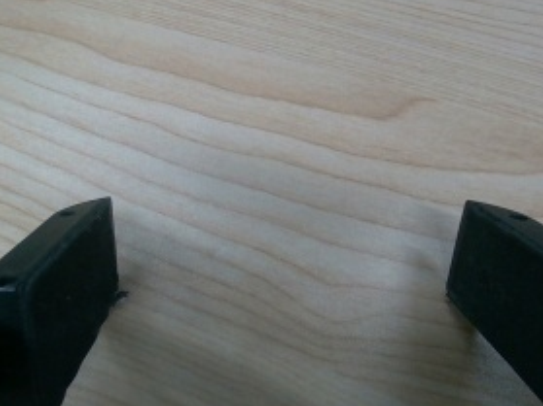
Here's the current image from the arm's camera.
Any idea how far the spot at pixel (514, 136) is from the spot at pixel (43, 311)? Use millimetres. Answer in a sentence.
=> The spot at pixel (514, 136) and the spot at pixel (43, 311) sit about 136 mm from each other.
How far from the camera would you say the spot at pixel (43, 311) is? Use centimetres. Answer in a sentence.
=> The distance from the camera to the spot at pixel (43, 311) is 6.4 cm.
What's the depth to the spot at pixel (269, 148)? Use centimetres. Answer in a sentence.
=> From where the picture was taken, the spot at pixel (269, 148) is about 13.3 cm away.
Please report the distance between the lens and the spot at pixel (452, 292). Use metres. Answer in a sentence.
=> Relative to the camera, the spot at pixel (452, 292) sits at a depth of 0.116 m.
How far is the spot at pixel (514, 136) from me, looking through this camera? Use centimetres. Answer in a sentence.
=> From the lens, the spot at pixel (514, 136) is about 13.4 cm away.
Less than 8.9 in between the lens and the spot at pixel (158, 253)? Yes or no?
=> Yes.
